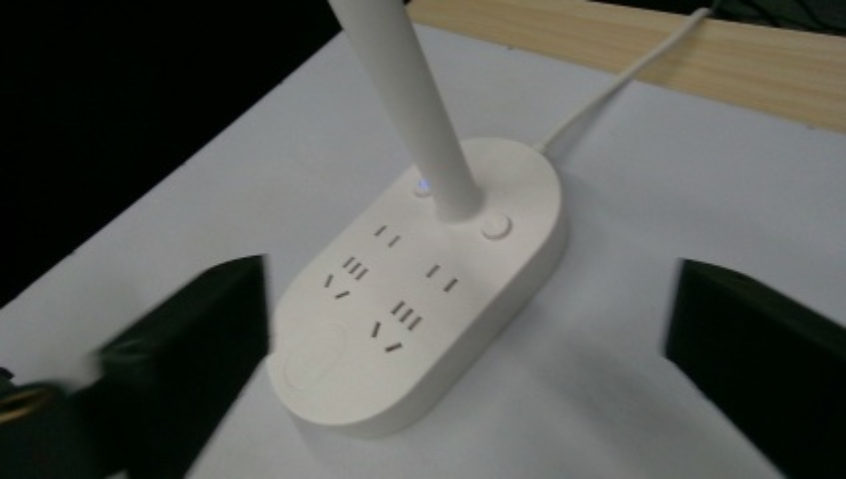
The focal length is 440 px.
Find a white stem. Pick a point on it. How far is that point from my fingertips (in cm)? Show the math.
Where the fingertips would meet: pixel (456, 264), depth ≈ 11.2 cm
White stem: pixel (404, 94), depth ≈ 16.2 cm
Ahead = object depth − fingertip depth = 16.2 − 11.2 = 5.0 cm
Right of the fingertips ≈ -1.6 cm
Down from the fingertips ≈ -6.0 cm
Straight-line distance = √(ahead² + right² + down²) = √(5.0² + (-1.6)² + (-6.0)²) = 8.0 cm
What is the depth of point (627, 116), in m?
0.261
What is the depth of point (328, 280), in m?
0.233
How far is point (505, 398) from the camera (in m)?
0.195
